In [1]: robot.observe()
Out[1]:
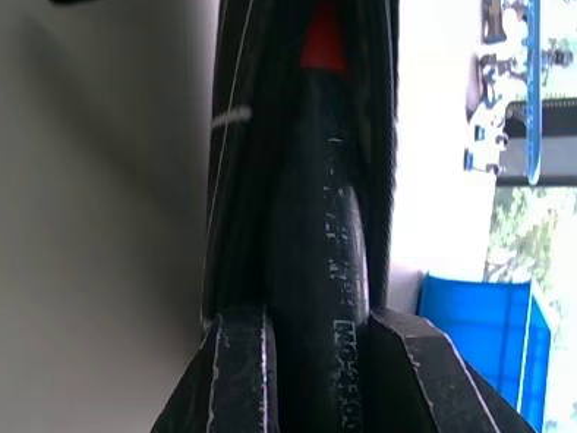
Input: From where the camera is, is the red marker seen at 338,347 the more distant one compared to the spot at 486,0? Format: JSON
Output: {"estimate": false}
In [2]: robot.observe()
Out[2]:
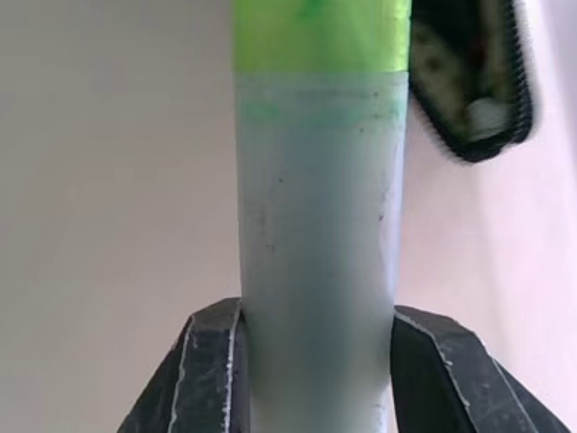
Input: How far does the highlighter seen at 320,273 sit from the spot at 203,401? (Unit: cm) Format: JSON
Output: {"estimate_cm": 2.7}
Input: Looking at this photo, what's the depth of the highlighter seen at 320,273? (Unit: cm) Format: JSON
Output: {"estimate_cm": 8.4}
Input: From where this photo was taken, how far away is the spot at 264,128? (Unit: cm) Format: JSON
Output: {"estimate_cm": 8.0}
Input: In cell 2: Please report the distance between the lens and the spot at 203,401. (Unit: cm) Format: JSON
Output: {"estimate_cm": 6.5}
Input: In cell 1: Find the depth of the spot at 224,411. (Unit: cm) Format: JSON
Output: {"estimate_cm": 6.2}
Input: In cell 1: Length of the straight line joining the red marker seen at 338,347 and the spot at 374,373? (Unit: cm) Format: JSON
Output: {"estimate_cm": 0.6}
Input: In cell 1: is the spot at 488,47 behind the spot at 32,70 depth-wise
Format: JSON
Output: {"estimate": true}
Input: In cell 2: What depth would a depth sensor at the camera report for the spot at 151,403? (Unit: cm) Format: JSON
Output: {"estimate_cm": 6.5}
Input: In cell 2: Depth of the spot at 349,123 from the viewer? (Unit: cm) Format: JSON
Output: {"estimate_cm": 7.9}
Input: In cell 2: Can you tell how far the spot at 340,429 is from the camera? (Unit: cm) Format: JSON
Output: {"estimate_cm": 9.2}
